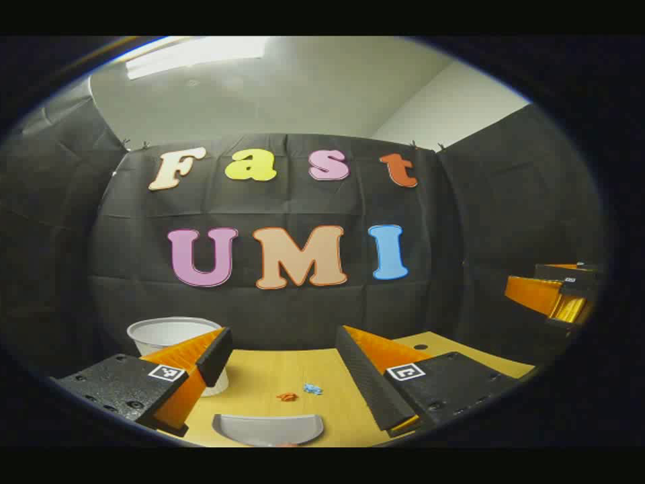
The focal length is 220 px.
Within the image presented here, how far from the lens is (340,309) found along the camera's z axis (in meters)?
0.625

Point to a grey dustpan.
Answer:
(268, 431)

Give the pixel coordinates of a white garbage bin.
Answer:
[173, 333]

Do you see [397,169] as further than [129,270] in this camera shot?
Yes

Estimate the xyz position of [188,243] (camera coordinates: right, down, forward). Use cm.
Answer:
(-39.9, 0.2, 55.4)

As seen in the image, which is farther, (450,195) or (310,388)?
(450,195)

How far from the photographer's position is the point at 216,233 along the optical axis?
0.576 meters

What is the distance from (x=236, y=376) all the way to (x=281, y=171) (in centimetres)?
67.9

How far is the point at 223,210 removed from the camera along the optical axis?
23.43 inches

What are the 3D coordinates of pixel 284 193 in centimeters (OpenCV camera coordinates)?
(-11.4, -17.2, 64.0)

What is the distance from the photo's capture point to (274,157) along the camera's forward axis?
0.653 metres

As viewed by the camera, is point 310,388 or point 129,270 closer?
point 310,388

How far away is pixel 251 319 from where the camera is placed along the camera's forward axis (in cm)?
56.8

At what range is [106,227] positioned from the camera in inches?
18.96

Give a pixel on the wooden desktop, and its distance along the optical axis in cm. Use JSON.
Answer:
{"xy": [260, 372], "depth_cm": 42.4}

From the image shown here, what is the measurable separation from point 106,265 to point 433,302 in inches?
47.90

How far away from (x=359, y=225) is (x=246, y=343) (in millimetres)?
543

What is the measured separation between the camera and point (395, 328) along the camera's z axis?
66.3 centimetres

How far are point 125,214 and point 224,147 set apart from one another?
45.4 centimetres

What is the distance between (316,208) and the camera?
65.3 cm
